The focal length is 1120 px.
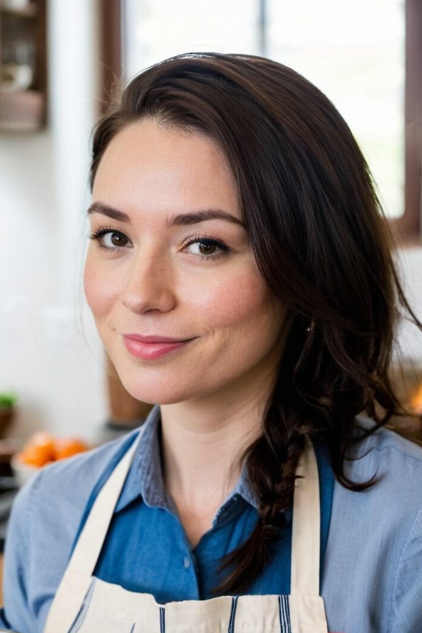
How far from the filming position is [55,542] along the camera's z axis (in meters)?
1.36

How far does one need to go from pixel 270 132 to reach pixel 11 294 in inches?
88.4

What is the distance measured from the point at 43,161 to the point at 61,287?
0.37 metres

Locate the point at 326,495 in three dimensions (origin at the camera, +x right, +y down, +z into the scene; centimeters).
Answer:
(13, 20, 126)

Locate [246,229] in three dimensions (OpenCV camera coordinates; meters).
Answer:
(0.04, -0.09, 1.17)

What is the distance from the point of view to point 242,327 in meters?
1.18

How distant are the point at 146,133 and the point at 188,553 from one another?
0.47 m

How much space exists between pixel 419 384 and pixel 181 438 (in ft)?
5.12

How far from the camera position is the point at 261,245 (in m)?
1.16

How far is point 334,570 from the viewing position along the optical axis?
1210mm

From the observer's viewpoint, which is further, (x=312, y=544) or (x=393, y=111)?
(x=393, y=111)

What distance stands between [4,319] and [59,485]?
1994 mm

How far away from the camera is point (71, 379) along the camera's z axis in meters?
3.28

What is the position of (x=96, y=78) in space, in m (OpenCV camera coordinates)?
(-0.33, -0.70, 3.23)

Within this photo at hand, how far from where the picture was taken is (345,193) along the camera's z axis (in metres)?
1.22

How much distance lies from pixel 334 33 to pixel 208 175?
209 cm

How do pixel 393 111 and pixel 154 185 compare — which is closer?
pixel 154 185

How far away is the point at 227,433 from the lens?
130 centimetres

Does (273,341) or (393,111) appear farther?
(393,111)

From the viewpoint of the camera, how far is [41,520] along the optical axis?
1.38 metres

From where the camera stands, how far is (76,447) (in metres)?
2.72
